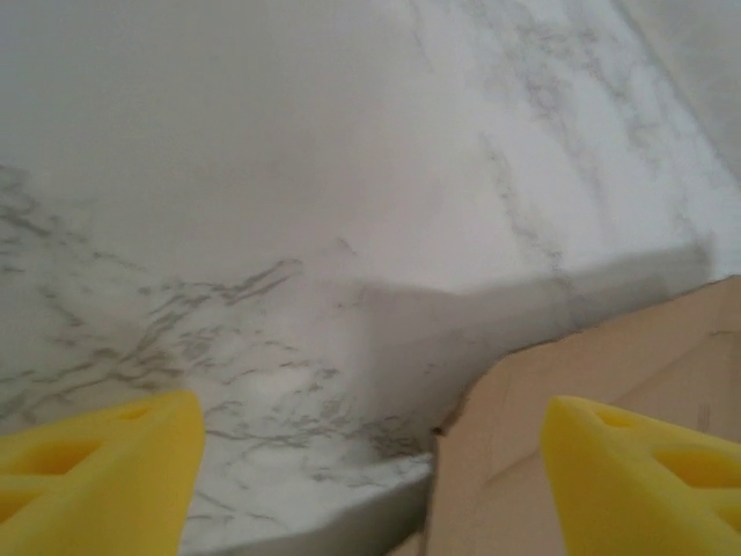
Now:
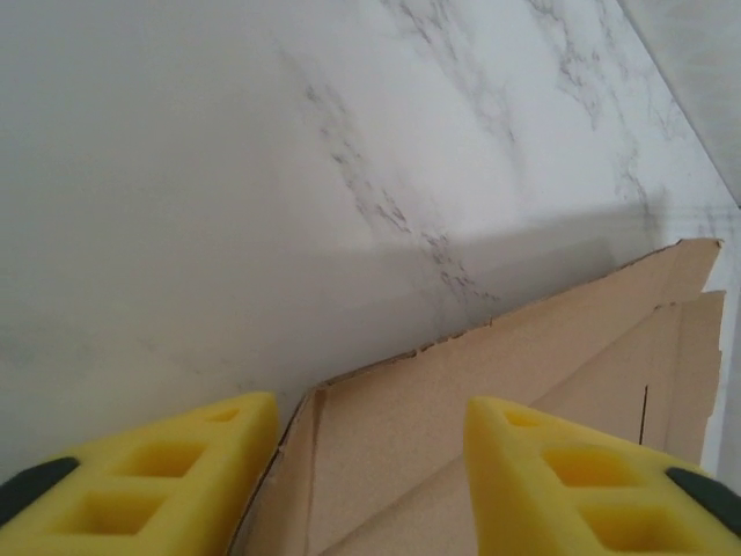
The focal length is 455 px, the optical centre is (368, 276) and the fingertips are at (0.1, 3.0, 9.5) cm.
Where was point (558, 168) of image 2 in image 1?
[629, 208]
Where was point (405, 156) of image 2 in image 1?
[537, 196]
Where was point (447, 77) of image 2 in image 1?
[559, 144]
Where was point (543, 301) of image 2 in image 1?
[629, 314]
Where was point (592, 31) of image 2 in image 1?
[651, 106]
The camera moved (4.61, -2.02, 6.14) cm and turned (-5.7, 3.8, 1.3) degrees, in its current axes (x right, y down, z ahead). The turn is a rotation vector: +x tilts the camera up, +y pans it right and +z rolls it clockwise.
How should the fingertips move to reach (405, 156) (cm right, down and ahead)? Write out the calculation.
Same point in image 1: (537, 196)
Lens distortion: small
Without the rotation = (537, 196) rotated by (5.7, -3.8, -1.3) degrees = (505, 147)
Parallax in x = 505 − 405 = 100 px
Pixels from centre = 505 − 368 = 137 px
Depth = (focal length × move right − pixels from centre × move ahead) / parallax = (455 × 4.61 − 137 × 6.14) / 100 = (2097.55 − 841.18) / 100 = 1256.37 / 100 = 12.6 cm
Right of the camera = (x − centre x) × depth / focal length = (405 − 368) × 12.6 / 455 = 1.0 cm
Down from the camera = (y − centre y) × depth / focal length = (156 − 276) × 12.6 / 455 = -3.3 cm
Offset = (right, down, depth) − fingertips = (1.0, -3.3, 12.6) − (0.1, 3.0, 9.5) = (0.9, -6.3, 3.1) cm
If I closed now, would that point be between the fingertips? no
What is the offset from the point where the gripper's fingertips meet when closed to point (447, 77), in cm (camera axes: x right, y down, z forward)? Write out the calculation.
Same point in image 1: (559, 144)
Lens distortion: small
Without the rotation = (559, 144) rotated by (5.7, -3.8, -1.3) degrees = (527, 93)
Parallax in x = 527 − 447 = 80 px
Pixels from centre = 527 − 368 = 159 px
Depth = (focal length × move right − pixels from centre × move ahead) / parallax = (455 × 4.61 − 159 × 6.14) / 80 = (2097.55 − 976.26) / 80 = 1121.29 / 80 = 14.0 cm
Right of the camera = (x − centre x) × depth / focal length = (447 − 368) × 14.0 / 455 = 2.4 cm
Down from the camera = (y − centre y) × depth / focal length = (77 − 276) × 14.0 / 455 = -6.1 cm
Offset = (right, down, depth) − fingertips = (2.4, -6.1, 14.0) − (0.1, 3.0, 9.5) = (2.3, -9.1, 4.5) cm
If I closed now, would that point be between the fingertips? no
